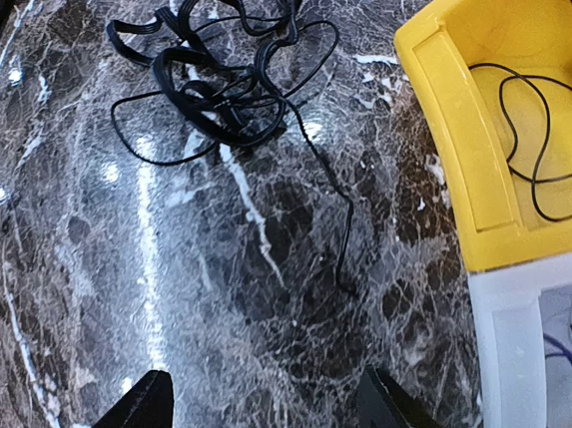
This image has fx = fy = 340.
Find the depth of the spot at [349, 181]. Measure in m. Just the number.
0.166
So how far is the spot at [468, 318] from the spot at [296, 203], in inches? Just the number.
4.1
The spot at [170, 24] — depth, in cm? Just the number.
16.5
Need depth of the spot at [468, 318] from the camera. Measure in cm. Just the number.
14.8
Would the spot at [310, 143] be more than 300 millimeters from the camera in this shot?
No.
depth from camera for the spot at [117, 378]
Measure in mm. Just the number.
152
